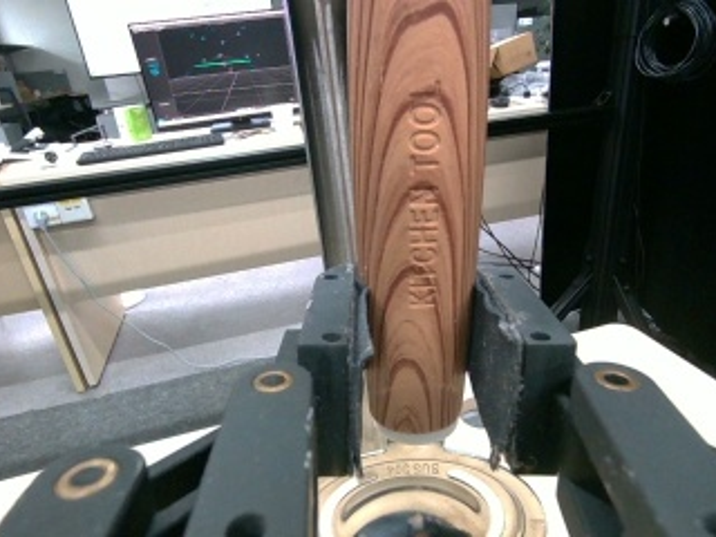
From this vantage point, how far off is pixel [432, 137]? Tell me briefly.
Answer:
87 mm from the camera.
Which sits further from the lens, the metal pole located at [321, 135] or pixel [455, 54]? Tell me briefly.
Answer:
The metal pole located at [321, 135] is further.
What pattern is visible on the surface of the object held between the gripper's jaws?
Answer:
It has a wood-grain pattern of dark, curving lines.
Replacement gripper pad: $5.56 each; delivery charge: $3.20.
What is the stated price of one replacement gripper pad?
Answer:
$5.56 each
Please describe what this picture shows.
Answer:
A dark gripper holds an upright brown handle marked "KITCHEN TOOL" above a white surface, with a desk, a keyboard and a lit monitor in the background.
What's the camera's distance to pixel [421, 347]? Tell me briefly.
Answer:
Looks like 98 mm.
